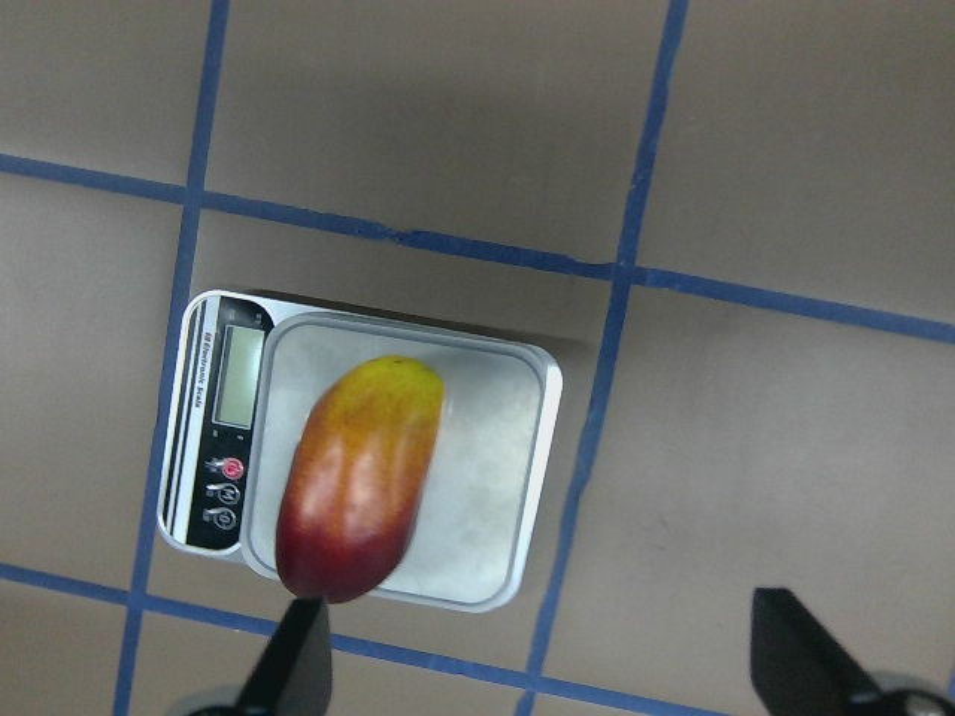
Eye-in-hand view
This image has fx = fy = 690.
Query: Which way must you shift to be aligned with the mango @ (369, 436): left or right?
Result: left
Query: Determine the axial distance between the fingertips and the mango @ (369, 436).
Result: 14.7 centimeters
